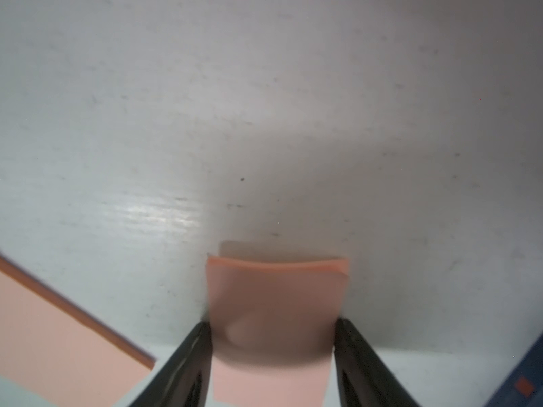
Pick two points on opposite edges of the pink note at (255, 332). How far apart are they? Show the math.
Physical size ≈ 4.5 cm
Edge pixels: (212, 331), (333, 334)
Size in the image = √((333 − 212)² + (334 − 331)²) = 121 px
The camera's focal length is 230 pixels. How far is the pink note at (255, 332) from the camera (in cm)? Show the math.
Depth = focal length × physical size / size in the image = 230 × 4.5 / 121 = 8.6 cm
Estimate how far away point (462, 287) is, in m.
0.080
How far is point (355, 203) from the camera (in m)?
0.067
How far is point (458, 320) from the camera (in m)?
0.085
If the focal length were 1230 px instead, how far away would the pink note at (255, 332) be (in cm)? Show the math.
Depth = focal length × physical size / size in the image = 1230 × 4.5 / 121 = 45.7 cm
